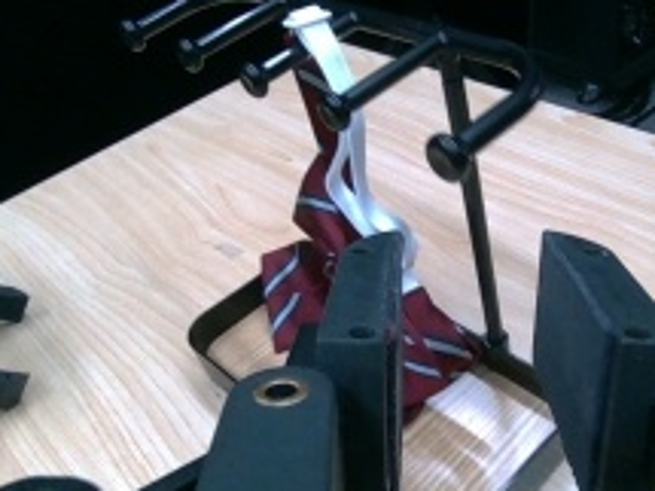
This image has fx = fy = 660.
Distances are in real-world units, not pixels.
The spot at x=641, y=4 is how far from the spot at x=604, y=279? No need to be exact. About 179 cm, straight-line.
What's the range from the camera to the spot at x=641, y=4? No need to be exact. Close to 159 cm.
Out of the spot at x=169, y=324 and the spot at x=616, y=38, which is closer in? Should be the spot at x=169, y=324.
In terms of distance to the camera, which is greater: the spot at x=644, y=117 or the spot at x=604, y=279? The farther one is the spot at x=644, y=117.
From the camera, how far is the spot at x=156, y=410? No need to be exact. Roughly 38 cm from the viewpoint.
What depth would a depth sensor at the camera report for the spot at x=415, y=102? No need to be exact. About 58 cm.
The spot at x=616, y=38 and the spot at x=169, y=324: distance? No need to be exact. approx 144 cm
